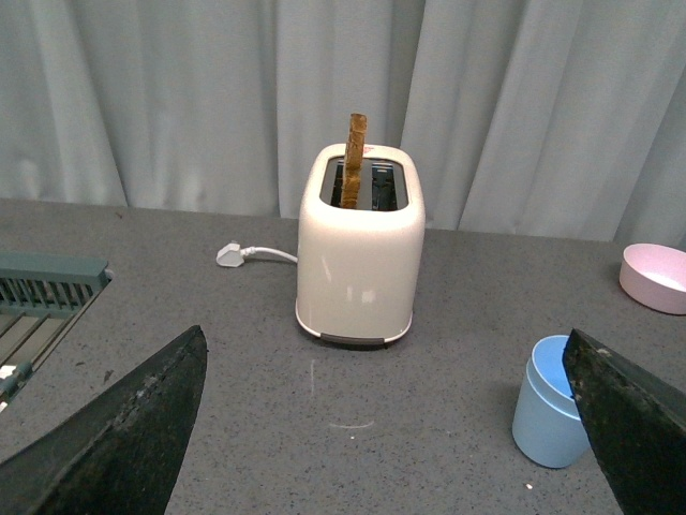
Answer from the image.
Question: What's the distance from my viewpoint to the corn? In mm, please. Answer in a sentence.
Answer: I don't see the corn anywhere in the frame.

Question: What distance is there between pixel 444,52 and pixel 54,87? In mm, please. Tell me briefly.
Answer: About 575 millimetres, straight-line.

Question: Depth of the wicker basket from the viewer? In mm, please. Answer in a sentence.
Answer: I'd need a view that shows the wicker basket, and this one doesn't.

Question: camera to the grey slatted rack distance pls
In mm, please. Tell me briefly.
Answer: Depth: 608 millimetres.

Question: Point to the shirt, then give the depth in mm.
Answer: No shirt in view, so I can't say.

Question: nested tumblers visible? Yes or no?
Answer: yes

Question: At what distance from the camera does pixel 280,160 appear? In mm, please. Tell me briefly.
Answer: 688 millimetres from the camera.

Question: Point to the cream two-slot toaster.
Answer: 361,259

